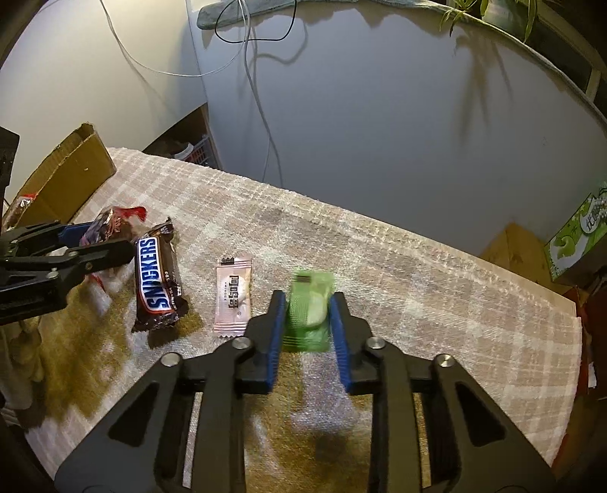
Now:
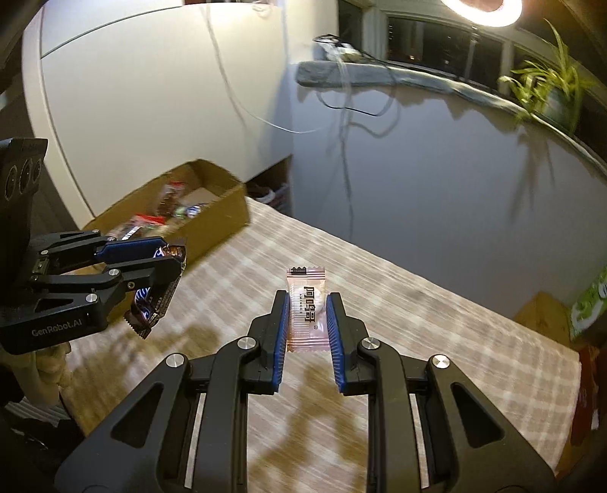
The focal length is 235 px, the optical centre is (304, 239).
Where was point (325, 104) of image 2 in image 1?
[226, 41]
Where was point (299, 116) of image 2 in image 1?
[206, 62]
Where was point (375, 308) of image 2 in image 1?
[209, 242]
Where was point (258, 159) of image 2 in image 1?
[166, 114]
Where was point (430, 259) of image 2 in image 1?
[371, 192]
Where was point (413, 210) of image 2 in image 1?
[340, 138]
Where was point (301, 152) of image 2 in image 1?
[214, 99]
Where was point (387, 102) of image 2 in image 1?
[291, 23]
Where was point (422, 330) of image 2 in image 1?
[280, 272]
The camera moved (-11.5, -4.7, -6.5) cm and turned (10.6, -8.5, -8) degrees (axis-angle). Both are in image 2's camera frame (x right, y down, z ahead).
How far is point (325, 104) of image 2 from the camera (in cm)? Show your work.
In image 1: (226, 41)
Lens distortion: too large to triangulate
Estimated depth ~ 58.4 cm
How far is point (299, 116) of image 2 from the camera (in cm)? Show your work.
In image 1: (206, 62)
Lens distortion: too large to triangulate
Estimated depth ~ 65.9 cm
